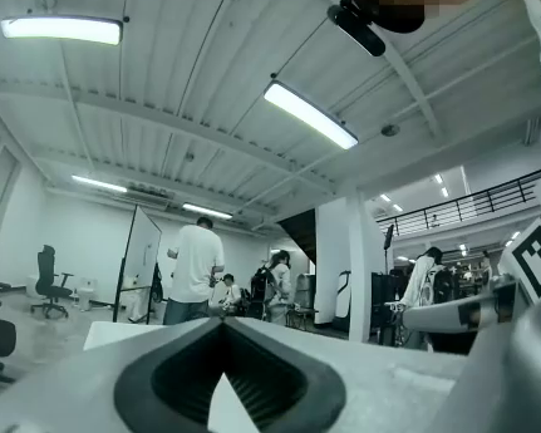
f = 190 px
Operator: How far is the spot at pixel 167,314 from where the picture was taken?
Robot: 141.4 cm
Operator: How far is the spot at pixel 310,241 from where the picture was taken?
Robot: 480.9 cm
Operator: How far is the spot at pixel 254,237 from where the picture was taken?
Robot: 543.1 cm
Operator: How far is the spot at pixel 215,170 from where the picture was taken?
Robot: 312.6 cm
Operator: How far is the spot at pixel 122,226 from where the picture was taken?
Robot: 349.5 cm
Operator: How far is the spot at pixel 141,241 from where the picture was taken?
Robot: 172.0 cm
